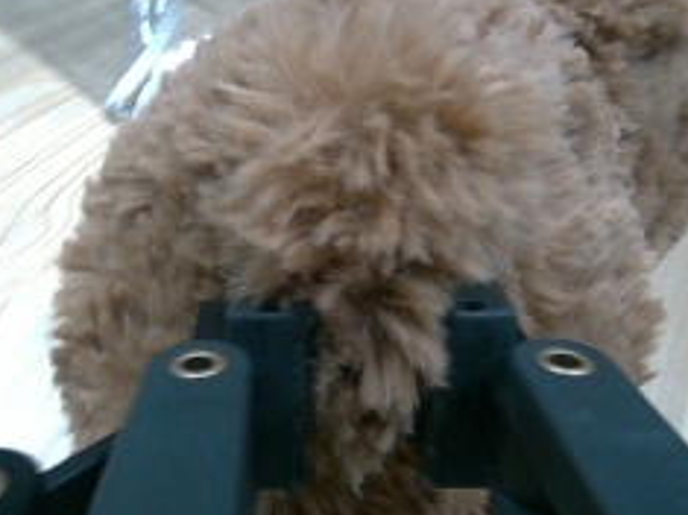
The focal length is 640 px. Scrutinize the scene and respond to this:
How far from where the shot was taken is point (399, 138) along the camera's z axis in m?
0.095

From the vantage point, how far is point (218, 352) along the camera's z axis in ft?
0.260

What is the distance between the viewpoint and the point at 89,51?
318mm

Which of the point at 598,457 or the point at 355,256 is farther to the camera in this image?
the point at 355,256

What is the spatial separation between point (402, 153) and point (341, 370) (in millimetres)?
33

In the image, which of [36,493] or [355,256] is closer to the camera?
[36,493]

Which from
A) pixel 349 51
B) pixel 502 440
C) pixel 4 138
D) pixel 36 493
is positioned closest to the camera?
pixel 36 493

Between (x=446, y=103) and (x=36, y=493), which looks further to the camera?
(x=446, y=103)

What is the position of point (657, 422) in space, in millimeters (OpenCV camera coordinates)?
(33, 17, 68)

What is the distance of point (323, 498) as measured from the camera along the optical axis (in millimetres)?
95

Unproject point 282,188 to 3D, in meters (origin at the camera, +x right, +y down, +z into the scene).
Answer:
(-0.009, -0.010, 0.093)

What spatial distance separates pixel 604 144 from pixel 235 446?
96 millimetres

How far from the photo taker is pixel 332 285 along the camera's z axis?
91 mm

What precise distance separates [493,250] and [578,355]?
2.2 cm

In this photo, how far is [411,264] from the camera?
9.2 centimetres

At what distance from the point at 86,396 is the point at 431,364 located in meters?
0.072

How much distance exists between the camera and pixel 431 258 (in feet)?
0.303

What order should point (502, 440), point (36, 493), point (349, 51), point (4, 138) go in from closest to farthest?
point (36, 493) < point (502, 440) < point (349, 51) < point (4, 138)

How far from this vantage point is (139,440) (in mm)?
63

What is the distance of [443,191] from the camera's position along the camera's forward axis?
0.094 metres

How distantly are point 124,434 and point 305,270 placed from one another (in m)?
0.036

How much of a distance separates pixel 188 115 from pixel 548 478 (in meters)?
0.078

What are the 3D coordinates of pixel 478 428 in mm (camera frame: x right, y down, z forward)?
(19, 24, 88)
